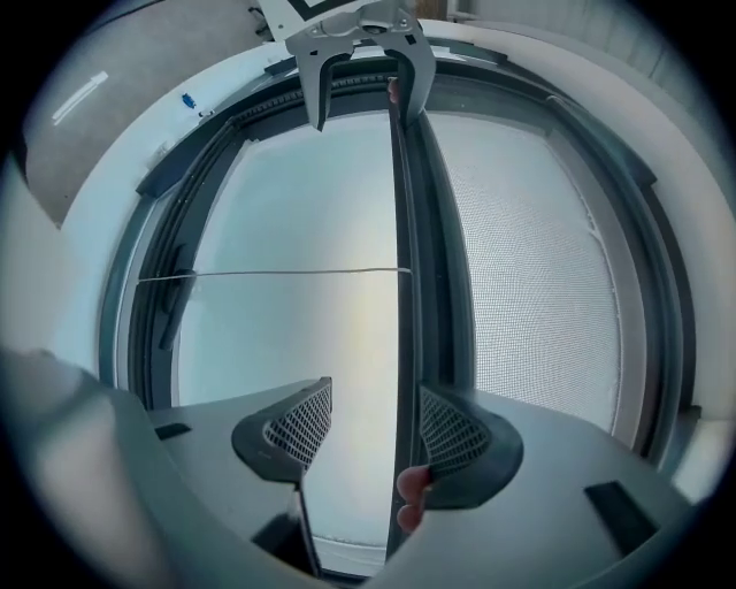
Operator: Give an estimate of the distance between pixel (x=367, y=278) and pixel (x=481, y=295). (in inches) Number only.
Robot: 4.9
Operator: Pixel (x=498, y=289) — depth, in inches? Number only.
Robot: 6.6
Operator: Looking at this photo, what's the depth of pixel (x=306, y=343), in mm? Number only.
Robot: 177
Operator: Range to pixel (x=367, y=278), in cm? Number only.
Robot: 18.6
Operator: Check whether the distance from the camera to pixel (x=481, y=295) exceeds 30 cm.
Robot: No.
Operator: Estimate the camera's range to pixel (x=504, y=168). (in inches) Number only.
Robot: 8.1
